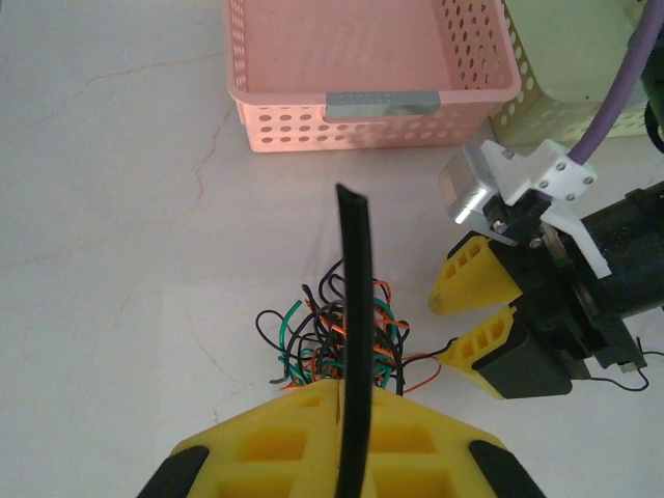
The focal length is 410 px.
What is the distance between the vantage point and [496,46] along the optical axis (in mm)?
313

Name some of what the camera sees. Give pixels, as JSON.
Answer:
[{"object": "black strand", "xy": [351, 270]}]

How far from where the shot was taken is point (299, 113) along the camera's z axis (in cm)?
28.7

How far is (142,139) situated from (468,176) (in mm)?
279

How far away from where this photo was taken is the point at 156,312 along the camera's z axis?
0.978 feet

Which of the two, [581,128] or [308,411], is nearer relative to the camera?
[308,411]

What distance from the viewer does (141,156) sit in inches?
13.23

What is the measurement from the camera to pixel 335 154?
353 mm

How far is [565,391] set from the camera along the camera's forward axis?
0.214 meters

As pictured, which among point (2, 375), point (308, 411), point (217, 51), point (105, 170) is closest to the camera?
point (308, 411)

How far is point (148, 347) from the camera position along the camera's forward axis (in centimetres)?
29.0

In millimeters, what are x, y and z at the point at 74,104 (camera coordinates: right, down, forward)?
(-221, -123, 345)

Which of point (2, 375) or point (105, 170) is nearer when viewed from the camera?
point (2, 375)

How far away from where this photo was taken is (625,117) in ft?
1.119

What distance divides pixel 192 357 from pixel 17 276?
14.4 cm

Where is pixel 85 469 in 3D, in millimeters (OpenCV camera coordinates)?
(-161, 144, 263)

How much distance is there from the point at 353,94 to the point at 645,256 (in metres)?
0.190

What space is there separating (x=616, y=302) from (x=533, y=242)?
0.047 m
